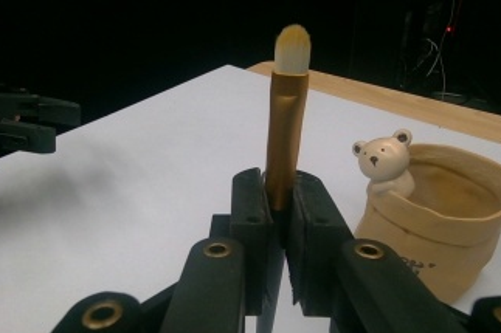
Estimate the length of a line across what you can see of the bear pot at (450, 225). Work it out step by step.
Actual size ~ 7.7 cm
Edges: (369, 179), (496, 245)
Apparent size = sqrt((496 - 369)**2 + (245 - 179)**2) = 143 px
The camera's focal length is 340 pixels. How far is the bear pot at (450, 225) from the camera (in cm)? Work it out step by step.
Distance from the camera = focal length * actual size / apparent size = 340 * 7.7 / 143 = 18.3 cm
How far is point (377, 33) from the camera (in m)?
1.37
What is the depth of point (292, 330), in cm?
21.7
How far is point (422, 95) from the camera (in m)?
1.73
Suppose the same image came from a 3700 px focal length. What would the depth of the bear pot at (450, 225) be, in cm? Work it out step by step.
Distance from the camera = focal length * actual size / apparent size = 3700 * 7.7 / 143 = 199.2 cm
